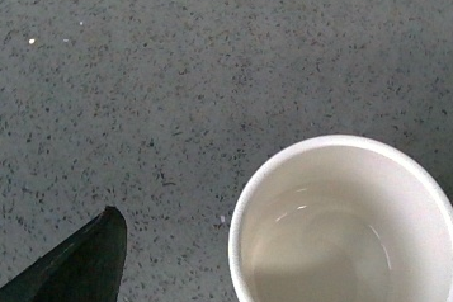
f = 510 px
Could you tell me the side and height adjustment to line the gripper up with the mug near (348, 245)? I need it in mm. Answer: right by 28 millimeters, then down by 126 millimeters
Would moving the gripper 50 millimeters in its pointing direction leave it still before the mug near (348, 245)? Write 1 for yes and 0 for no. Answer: 1
